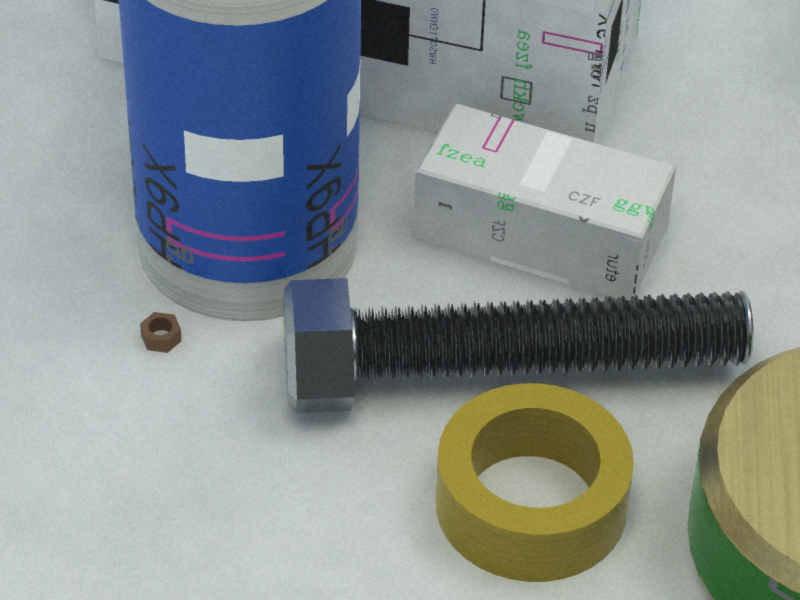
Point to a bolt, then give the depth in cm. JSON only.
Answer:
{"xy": [497, 338], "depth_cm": 65.7}

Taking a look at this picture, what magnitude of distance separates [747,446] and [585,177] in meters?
0.11

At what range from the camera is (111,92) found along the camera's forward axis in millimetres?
748

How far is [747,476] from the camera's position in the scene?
1.998ft

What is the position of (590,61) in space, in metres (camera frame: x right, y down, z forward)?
(0.052, -0.065, 0.703)

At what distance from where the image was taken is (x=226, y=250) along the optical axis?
26.28 inches

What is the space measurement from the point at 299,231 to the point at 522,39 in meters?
0.09

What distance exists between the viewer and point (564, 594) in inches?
24.70

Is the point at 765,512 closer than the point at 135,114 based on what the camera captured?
Yes

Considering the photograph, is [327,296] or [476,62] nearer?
[327,296]

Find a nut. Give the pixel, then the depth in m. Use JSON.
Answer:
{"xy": [157, 325], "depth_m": 0.683}

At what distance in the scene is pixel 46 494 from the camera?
64.5 centimetres

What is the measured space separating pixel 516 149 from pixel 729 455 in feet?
0.41

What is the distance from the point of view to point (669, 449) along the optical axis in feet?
2.17

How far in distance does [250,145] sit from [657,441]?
0.13 m

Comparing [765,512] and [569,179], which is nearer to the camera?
[765,512]

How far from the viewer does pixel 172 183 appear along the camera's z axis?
0.66 meters

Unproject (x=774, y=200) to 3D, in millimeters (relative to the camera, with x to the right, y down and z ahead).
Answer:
(106, -28, 723)

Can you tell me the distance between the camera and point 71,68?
0.76 meters
